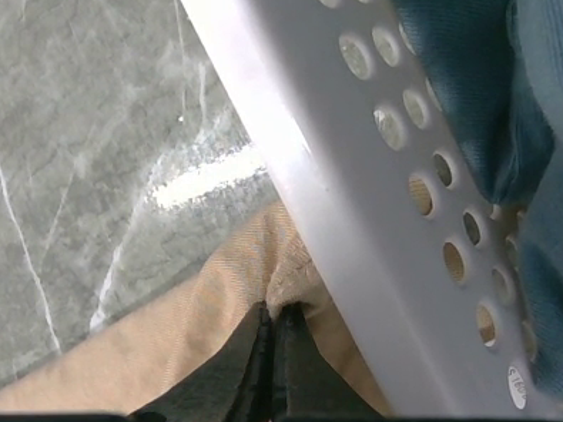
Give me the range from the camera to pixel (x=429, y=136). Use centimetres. 10
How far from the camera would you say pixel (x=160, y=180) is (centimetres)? 19
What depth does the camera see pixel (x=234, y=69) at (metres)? 0.07
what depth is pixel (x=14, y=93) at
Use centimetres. 21
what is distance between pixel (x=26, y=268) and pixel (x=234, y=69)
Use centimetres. 19
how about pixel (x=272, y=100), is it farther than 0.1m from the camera No.
